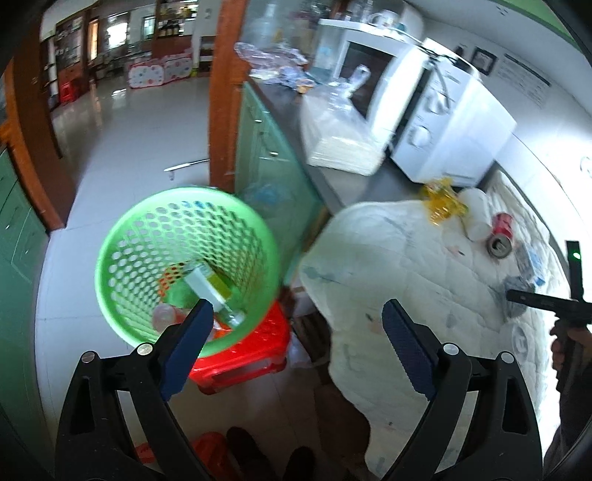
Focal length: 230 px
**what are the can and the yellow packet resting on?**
They're on a white quilted cloth.

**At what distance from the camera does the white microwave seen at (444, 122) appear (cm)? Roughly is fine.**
Approximately 28 cm.

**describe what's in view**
A wide-angle indoor view looks down past dark gripper jaws at a basket holding a few items, a cloth-covered surface with a can and other small things, and white appliances on a counter.

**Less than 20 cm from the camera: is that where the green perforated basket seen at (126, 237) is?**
no

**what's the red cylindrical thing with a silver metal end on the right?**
a drink can

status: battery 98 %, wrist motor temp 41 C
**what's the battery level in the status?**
98 %

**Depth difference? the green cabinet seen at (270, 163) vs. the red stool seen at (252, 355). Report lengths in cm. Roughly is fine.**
That's about 14 cm.

